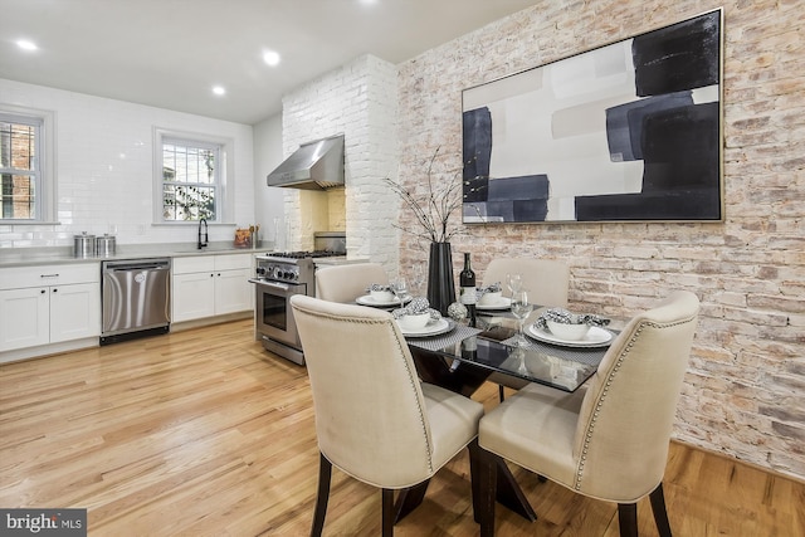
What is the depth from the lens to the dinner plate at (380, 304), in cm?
208.0
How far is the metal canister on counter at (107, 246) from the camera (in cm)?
427.7
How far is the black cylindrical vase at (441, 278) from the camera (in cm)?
187.9
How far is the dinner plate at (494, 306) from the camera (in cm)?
197.9
